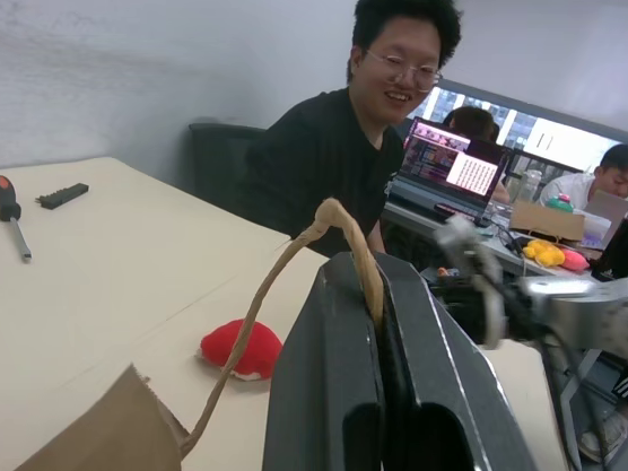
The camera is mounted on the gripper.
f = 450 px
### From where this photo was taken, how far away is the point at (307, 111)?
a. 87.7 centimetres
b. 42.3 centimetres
a

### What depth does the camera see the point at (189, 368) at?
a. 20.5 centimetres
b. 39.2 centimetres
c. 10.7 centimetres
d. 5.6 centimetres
b

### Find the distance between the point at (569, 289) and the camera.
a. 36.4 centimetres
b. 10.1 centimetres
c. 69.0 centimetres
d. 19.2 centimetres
a

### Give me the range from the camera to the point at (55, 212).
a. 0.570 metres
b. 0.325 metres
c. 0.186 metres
a

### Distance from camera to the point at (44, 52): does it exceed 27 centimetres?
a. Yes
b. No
a

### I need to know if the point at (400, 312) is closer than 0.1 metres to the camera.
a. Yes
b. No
a

